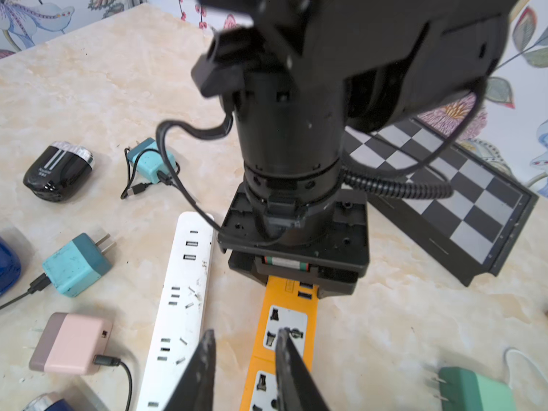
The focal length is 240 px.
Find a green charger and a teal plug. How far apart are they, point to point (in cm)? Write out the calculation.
Green charger: at (478, 402), depth ≈ 20.9 cm
Teal plug: at (78, 264), depth ≈ 23.4 cm
Difference across the image ≈ 37.5 cm
Depth difference = 23.4 - 20.9 = 2.5 cm
Straight-line distance = √(difference across the image² + depth difference²) = √(37.5² + 2.5²) = 37.6 cm
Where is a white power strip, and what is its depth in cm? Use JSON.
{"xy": [182, 302], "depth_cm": 22.7}
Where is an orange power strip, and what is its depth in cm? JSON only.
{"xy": [289, 309], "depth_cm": 21.9}
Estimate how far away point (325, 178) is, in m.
0.127
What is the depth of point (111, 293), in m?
0.249
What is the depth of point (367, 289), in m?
0.277
